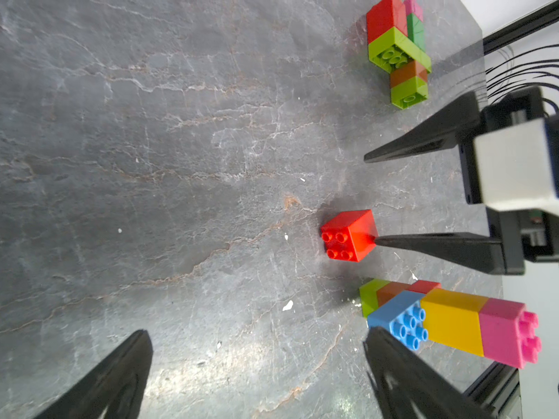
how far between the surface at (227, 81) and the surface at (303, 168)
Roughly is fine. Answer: about 94 mm
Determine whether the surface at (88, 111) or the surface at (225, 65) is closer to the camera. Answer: the surface at (88, 111)
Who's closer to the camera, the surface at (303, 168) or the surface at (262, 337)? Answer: the surface at (262, 337)
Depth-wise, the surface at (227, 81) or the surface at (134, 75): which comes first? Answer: the surface at (134, 75)
